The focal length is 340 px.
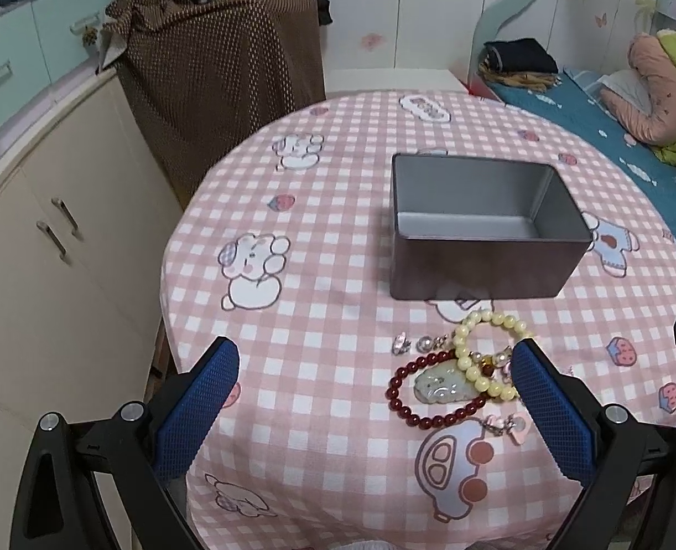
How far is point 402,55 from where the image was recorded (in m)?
1.311

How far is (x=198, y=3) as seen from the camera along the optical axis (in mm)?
932

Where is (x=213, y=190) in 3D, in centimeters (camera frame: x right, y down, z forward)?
(-13.8, -8.9, 34.6)

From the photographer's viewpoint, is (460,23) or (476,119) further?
(460,23)

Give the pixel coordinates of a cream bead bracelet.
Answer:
(485, 351)

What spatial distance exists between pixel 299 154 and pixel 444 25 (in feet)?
4.458

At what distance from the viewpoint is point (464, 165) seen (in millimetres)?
252

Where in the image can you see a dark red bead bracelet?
[437, 422]

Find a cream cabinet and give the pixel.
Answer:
(15, 266)

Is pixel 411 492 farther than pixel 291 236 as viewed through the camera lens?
No

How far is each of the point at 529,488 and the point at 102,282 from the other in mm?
884

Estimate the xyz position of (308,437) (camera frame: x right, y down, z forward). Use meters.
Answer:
(-0.020, 0.100, 0.193)

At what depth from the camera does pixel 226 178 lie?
360mm

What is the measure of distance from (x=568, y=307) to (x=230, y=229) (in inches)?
12.04

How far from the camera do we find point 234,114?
0.785m

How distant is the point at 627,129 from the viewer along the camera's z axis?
936 millimetres

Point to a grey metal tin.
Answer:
[485, 232]

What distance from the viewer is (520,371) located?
9.8 cm

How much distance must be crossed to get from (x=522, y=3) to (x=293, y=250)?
5.385 ft

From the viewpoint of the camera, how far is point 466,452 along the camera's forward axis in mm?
177

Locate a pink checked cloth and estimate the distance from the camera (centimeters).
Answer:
(320, 232), 29.7 centimeters

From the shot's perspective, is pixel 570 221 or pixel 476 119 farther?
pixel 476 119
